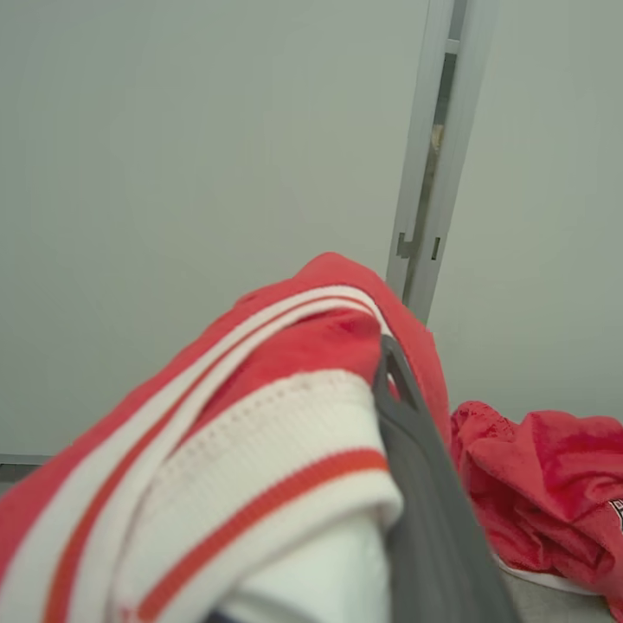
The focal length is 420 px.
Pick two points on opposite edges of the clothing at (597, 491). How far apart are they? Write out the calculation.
True size ≈ 12.5 cm
Edge pixels: (586, 591), (606, 418)
Size in pixels = √((606 − 586)² + (591 − 418)²) = 174 px
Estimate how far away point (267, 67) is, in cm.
53.0
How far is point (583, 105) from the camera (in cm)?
58.1
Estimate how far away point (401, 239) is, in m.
0.651
